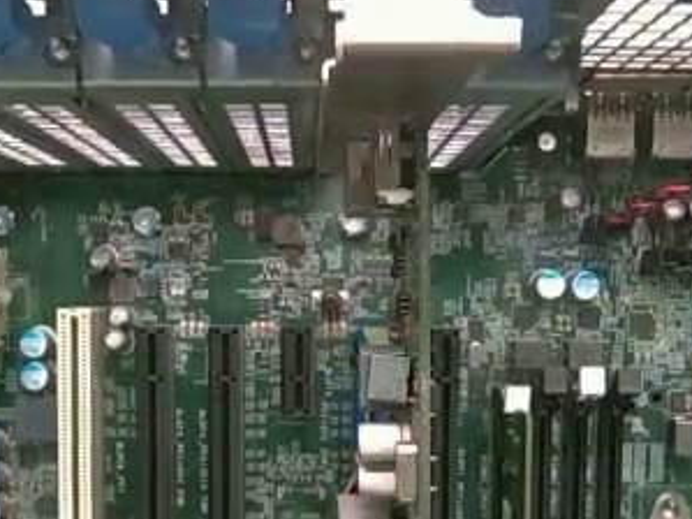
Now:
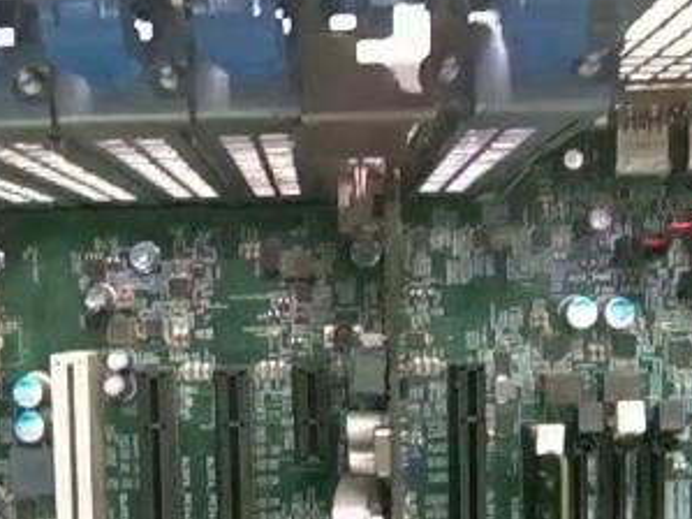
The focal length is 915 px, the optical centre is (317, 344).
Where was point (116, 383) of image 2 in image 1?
[117, 337]
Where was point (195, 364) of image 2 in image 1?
[191, 323]
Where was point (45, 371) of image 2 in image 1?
[50, 325]
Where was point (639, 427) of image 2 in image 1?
[600, 390]
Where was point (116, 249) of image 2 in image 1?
[120, 212]
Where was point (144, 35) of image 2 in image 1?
[162, 10]
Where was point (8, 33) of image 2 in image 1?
[41, 4]
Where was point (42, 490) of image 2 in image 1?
[44, 436]
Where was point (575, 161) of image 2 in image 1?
[548, 143]
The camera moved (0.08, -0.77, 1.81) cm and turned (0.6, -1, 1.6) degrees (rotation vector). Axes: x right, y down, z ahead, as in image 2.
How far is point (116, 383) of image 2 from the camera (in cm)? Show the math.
In image 1: (117, 337)
Lens distortion: small
Without the rotation = (117, 337) rotated by (-0.6, 1, -1.6) degrees = (134, 352)
Disparity in y = 352 − 383 = -31 px
Pixels from centre = 352 − 344 = 8 px
Depth = (focal length × move down − pixels from centre × move ahead) ÷ disparity = (915 × (-0.77) − 8 × 1.81) ÷ (-31) = (-704.55 − 14.48) ÷ (-31) = -719.03 ÷ (-31) = 23.2 cm
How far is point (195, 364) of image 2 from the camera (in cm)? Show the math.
In image 1: (191, 323)
Lens distortion: small
Without the rotation = (191, 323) rotated by (-0.6, 1, -1.6) degrees = (207, 336)
Disparity in y = 336 − 364 = -28 px
Pixels from centre = 336 − 344 = -8 px
Depth = (focal length × move down − pixels from centre × move ahead) ÷ disparity = (915 × (-0.77) − (-8) × 1.81) ÷ (-28) = (-704.55 − (-14.48)) ÷ (-28) = -690.07 ÷ (-28) = 24.6 cm
